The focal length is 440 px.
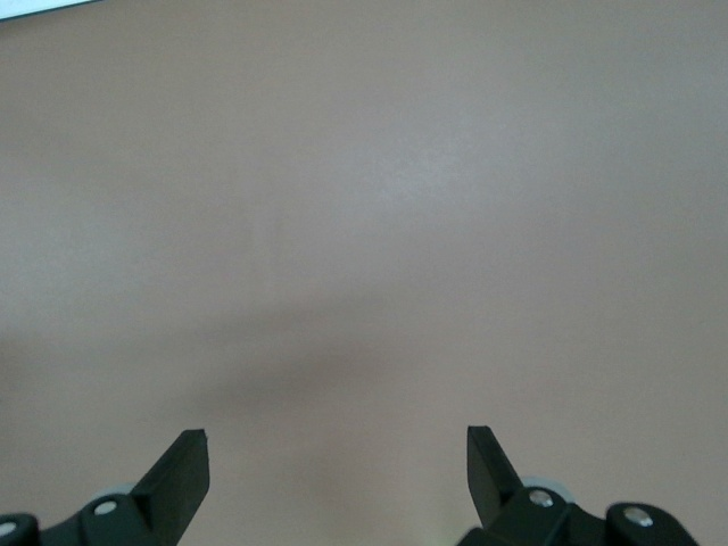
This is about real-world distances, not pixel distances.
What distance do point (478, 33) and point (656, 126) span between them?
28.2cm

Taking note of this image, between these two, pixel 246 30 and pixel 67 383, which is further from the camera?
pixel 67 383

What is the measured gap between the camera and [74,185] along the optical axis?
630 mm

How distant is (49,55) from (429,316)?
2.130ft

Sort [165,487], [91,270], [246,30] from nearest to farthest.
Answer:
1. [165,487]
2. [246,30]
3. [91,270]

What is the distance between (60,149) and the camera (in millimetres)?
624

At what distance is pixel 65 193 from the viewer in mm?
632

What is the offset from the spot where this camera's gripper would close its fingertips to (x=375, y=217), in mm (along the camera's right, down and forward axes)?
(24, -141, 467)

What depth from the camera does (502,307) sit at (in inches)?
25.33

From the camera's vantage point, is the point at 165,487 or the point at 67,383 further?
the point at 67,383

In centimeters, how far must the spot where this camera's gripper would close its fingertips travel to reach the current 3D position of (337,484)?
57.7

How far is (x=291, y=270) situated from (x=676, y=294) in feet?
1.846

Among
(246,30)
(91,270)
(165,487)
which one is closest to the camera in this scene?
(165,487)

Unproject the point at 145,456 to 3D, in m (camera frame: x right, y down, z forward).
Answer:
(-0.343, 0.281, 0.674)

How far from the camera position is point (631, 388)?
65.5cm

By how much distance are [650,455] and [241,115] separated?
789 millimetres

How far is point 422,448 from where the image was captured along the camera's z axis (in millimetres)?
669

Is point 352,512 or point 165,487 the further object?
point 352,512

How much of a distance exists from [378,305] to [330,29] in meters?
0.390

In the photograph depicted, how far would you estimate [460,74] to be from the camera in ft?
1.985

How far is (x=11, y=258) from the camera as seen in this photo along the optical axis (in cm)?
64.4

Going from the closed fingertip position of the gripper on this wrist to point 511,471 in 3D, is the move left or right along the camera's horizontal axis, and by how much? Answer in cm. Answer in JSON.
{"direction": "right", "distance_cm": 5.0}

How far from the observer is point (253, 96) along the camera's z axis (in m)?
0.611

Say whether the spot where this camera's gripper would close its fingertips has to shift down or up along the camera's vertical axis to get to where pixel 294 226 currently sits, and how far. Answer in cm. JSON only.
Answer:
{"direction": "up", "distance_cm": 12.9}

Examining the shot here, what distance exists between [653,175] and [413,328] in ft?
1.324

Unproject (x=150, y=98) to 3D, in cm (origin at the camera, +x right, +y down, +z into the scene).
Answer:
(-30.4, -24.8, 61.3)

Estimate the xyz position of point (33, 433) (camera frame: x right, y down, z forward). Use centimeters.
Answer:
(-51.5, 24.6, 67.3)
